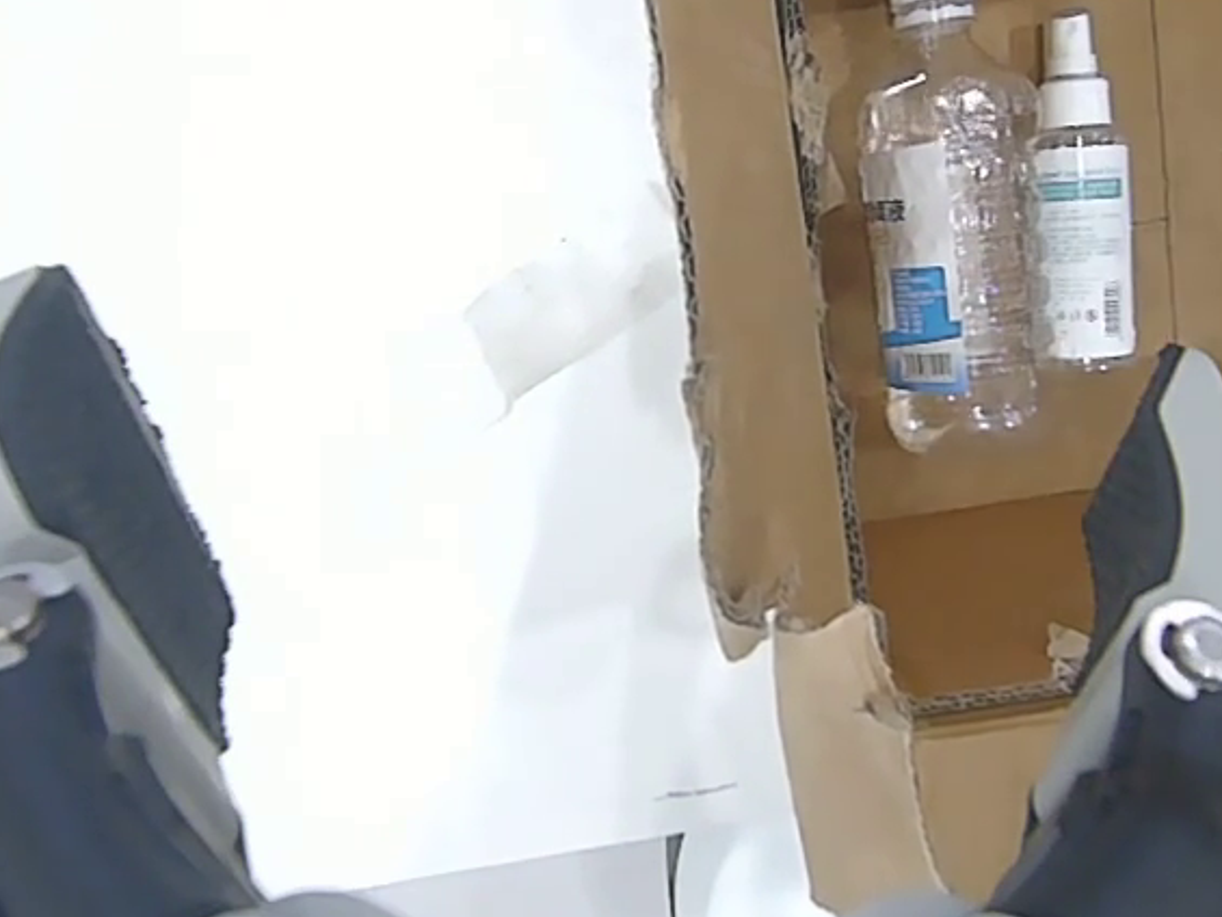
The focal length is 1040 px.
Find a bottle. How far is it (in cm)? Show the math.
Position in the image: (939, 133)
Opposite edges: (866, 206), (1028, 206)
Span in the image = 1028 - 866 = 162 px
True span ≈ 5.9 cm
Distance from the camera = focal length × true span / span in the image = 1040 × 5.9 / 162 = 37.9 cm
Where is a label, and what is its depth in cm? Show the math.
Position in the image: (911, 228)
Opposite edges: (900, 148), (931, 395)
Span in the image = √((931 - 900)² + (395 - 148)²) = 249 px
True span ≈ 9.1 cm
Distance from the camera = focal length × true span / span in the image = 1040 × 9.1 / 249 = 38.0 cm
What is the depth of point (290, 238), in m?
0.43
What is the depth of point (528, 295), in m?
0.43
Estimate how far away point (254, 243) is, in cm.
42.8
